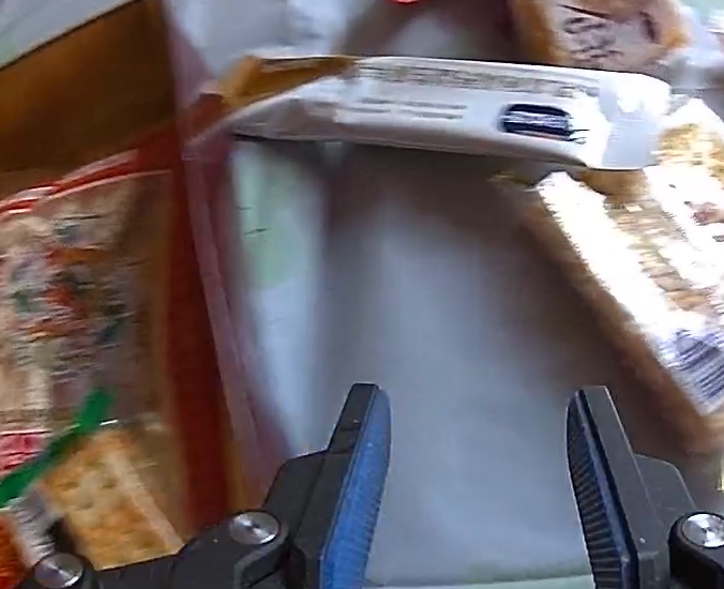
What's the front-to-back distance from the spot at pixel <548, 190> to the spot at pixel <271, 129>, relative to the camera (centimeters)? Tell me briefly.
5.4 centimeters, approximately.
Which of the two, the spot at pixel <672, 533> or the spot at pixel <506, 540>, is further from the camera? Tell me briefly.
the spot at pixel <506, 540>
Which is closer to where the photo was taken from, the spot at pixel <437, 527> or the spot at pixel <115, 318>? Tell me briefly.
the spot at pixel <437, 527>
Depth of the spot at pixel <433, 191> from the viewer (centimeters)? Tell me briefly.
About 21.8 centimeters from the camera.
